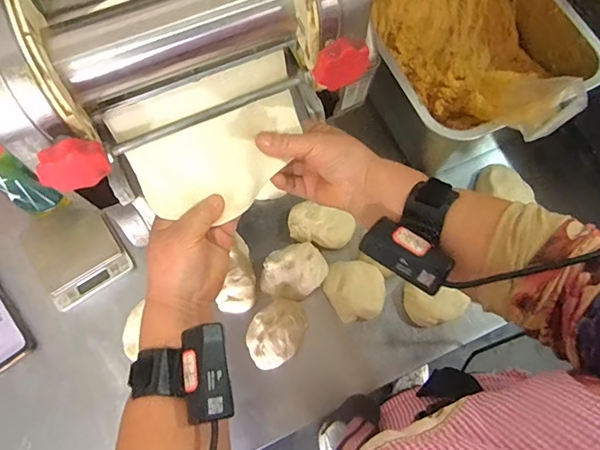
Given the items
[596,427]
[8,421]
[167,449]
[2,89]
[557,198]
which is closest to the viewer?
[596,427]

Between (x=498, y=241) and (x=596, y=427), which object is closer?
(x=596, y=427)

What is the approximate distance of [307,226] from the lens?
0.60m

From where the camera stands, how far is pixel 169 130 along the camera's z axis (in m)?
0.40

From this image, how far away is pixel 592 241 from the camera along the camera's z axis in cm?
31.8

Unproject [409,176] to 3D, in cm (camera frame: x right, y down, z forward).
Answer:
(9.5, -4.2, 38.9)

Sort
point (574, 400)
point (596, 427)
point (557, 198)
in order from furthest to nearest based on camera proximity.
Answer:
1. point (557, 198)
2. point (574, 400)
3. point (596, 427)

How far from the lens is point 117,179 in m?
0.45

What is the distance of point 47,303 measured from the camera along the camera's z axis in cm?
59.7

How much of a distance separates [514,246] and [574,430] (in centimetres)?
13.0

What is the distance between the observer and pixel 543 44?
2.016 ft

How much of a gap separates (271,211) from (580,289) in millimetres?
414

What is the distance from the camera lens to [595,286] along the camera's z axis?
30.3 centimetres

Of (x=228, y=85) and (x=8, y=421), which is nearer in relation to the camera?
(x=228, y=85)

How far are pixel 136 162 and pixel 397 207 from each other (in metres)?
0.23

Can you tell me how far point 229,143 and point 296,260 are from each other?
0.20m

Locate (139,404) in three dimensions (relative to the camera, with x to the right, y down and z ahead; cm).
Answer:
(-12.4, 13.9, 35.8)

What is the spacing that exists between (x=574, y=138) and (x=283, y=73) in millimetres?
485

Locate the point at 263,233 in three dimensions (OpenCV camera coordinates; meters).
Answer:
(-0.050, 0.011, 0.632)

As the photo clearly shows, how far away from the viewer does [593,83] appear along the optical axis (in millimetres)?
541

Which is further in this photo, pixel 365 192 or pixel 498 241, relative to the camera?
pixel 365 192

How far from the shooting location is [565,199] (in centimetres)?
70.6

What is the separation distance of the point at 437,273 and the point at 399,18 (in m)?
0.42
